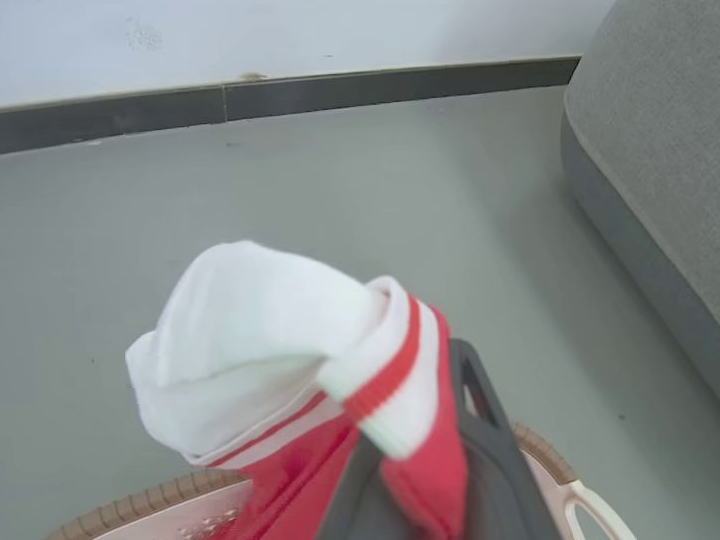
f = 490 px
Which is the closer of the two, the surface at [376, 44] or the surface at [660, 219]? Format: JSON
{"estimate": "surface at [660, 219]"}
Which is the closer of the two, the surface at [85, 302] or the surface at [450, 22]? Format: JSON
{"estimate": "surface at [85, 302]"}
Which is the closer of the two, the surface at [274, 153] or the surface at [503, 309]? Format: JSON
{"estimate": "surface at [503, 309]"}
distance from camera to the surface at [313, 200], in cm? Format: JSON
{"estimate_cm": 55.3}
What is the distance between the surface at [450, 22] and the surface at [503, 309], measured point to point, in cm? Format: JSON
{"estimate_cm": 36.2}
